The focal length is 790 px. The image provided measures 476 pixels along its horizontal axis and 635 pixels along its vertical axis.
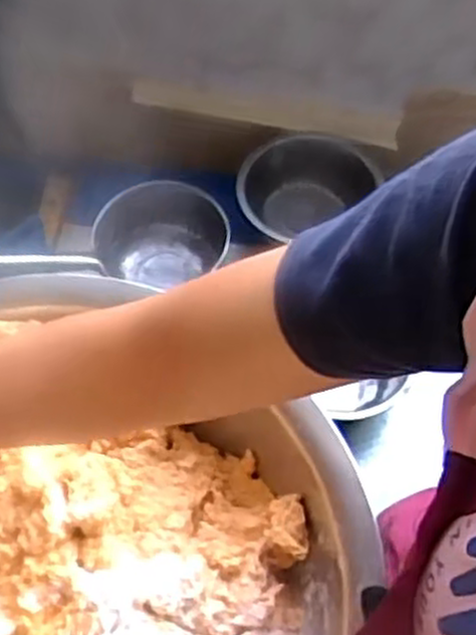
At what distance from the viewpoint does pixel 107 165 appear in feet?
3.511

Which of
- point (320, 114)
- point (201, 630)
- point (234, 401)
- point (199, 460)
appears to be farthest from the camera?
point (320, 114)

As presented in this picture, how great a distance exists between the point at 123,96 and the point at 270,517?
632 millimetres

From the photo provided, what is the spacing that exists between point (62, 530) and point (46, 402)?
0.170 meters

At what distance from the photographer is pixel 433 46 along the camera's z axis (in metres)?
0.969

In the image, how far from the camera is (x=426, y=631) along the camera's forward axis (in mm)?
308

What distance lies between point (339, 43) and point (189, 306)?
2.244 feet

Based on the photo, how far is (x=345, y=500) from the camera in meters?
0.556

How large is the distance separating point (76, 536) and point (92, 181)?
0.609m

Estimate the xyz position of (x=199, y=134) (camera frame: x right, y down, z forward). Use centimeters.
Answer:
(-5.5, -24.4, 107.5)

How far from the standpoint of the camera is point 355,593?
1.730 feet

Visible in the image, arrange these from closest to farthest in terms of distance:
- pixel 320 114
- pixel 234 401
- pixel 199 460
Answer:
pixel 234 401 < pixel 199 460 < pixel 320 114

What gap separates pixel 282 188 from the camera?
41.62 inches

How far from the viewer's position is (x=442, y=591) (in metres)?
0.298

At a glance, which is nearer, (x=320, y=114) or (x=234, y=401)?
(x=234, y=401)

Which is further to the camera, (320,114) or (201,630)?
(320,114)

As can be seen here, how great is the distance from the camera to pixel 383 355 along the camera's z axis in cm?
32.9

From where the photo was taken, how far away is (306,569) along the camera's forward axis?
23.22 inches

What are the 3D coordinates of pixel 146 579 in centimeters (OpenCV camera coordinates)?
(-6.8, 19.1, 56.5)

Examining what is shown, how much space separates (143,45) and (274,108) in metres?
0.191

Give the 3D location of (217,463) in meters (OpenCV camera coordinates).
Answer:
(-0.018, 0.120, 0.643)

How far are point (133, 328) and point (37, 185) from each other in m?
0.708
